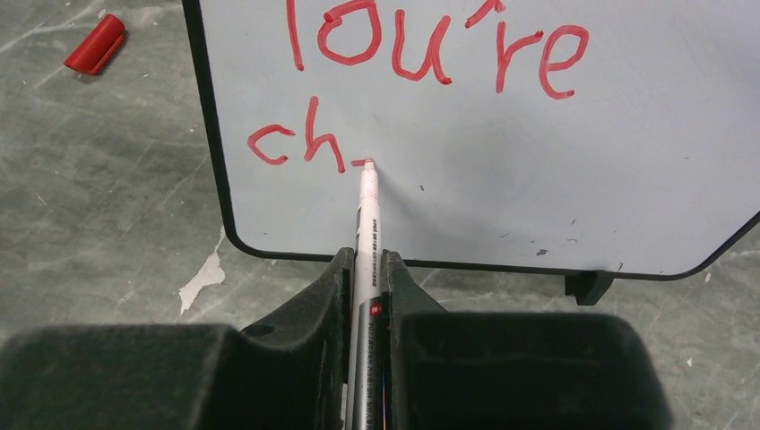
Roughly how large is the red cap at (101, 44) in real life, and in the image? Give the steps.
Physical size ~ 4.1 cm
Edge pixels: (78, 71), (121, 22)
Size in pixels = sqrt((121 - 78)**2 + (71 - 22)**2) = 65 px
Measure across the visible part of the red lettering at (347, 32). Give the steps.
Physical size ~ 2.3 cm
Edge pixels: (318, 32), (381, 32)
Size in pixels = 381 - 318 = 63 px
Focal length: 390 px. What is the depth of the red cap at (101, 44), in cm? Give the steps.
Depth = focal length * physical size / size in pixels = 390 * 4.1 / 65 = 24.6 cm
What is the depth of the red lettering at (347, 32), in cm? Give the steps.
Depth = focal length * physical size / size in pixels = 390 * 2.3 / 63 = 14.2 cm
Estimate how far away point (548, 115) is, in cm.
17.1
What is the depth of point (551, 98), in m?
0.165
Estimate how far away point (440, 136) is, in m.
0.176
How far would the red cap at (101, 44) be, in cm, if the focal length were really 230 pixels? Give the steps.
Depth = focal length * physical size / size in pixels = 230 * 4.1 / 65 = 14.5 cm
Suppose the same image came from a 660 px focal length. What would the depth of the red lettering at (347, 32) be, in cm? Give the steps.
Depth = focal length * physical size / size in pixels = 660 * 2.3 / 63 = 24.1 cm
